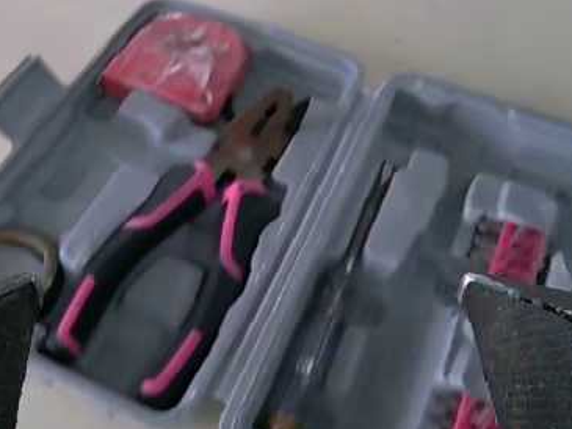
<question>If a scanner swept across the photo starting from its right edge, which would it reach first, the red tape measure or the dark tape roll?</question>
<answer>the red tape measure</answer>
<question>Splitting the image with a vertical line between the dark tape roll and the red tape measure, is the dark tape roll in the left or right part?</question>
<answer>left</answer>
